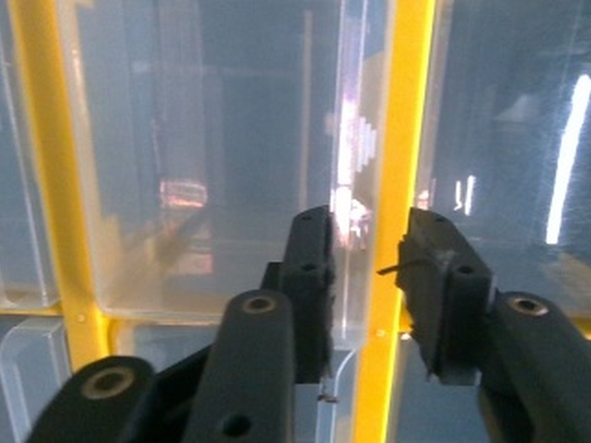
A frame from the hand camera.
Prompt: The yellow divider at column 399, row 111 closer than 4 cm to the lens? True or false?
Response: False.

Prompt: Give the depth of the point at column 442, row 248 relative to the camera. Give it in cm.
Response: 8.0

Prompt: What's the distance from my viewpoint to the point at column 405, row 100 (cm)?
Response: 9.4

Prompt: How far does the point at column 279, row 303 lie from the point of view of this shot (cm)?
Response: 7.0

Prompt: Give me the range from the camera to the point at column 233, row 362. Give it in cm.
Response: 5.7

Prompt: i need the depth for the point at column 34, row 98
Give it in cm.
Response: 11.3

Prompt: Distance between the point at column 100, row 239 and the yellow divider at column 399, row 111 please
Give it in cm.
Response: 9.8

